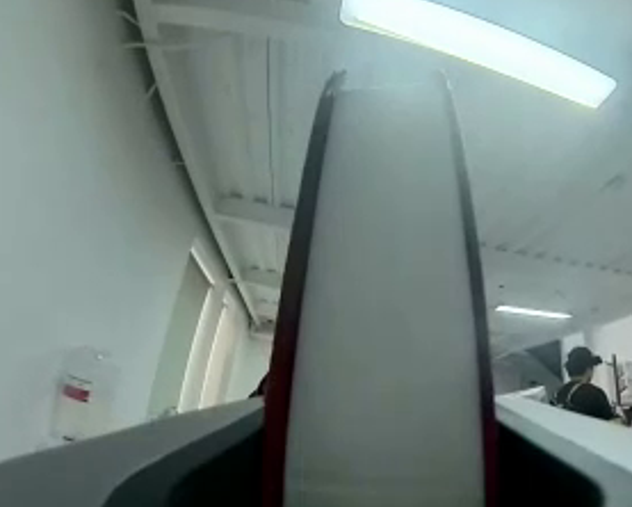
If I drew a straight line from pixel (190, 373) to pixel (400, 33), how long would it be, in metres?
4.42 m

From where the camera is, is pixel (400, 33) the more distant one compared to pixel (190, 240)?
Nope

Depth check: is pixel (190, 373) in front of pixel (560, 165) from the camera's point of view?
Nope

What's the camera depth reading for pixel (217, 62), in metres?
1.77 m

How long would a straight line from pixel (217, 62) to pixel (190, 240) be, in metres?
1.77 m

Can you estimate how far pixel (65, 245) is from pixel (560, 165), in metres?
2.94 m

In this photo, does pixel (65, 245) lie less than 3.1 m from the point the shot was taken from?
Yep

